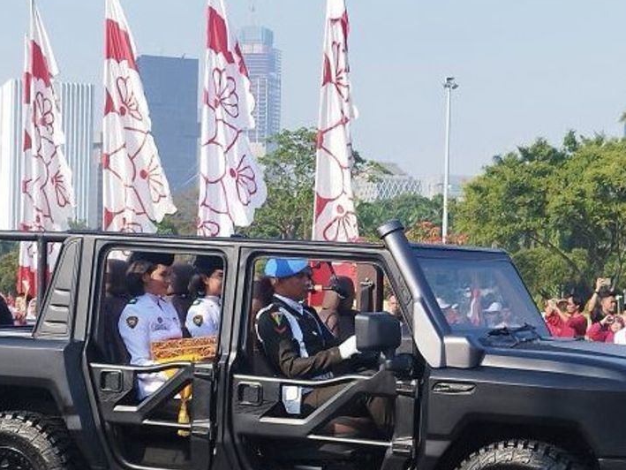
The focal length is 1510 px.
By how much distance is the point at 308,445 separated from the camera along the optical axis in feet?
27.1

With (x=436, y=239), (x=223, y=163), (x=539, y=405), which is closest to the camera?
(x=539, y=405)

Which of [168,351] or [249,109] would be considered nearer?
[168,351]

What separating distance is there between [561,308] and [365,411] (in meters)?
11.2

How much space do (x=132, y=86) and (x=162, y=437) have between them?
18595 millimetres

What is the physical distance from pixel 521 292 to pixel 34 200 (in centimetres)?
2012

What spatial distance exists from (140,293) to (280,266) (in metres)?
0.96

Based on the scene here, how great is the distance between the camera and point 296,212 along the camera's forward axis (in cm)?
7102

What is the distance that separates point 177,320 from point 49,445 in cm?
103

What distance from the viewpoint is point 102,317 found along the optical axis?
29.2 ft

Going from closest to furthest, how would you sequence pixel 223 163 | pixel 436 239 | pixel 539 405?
1. pixel 539 405
2. pixel 223 163
3. pixel 436 239

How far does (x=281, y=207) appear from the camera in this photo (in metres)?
71.4

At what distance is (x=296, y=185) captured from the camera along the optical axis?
7229 cm

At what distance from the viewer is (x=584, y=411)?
7.62 metres

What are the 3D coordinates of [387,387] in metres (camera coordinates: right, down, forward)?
(0.39, 0.81, 8.03)

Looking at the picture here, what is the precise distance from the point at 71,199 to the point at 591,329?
42.8 feet

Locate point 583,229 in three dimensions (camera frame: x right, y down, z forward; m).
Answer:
(12.07, -0.26, 67.07)

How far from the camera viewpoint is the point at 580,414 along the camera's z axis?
7625 millimetres

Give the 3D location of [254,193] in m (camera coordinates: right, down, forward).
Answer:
(-0.96, -0.69, 24.92)

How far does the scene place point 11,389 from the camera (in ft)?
30.1

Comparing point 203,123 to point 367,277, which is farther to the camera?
point 203,123

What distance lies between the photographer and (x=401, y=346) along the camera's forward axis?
822cm

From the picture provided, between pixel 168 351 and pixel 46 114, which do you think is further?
pixel 46 114
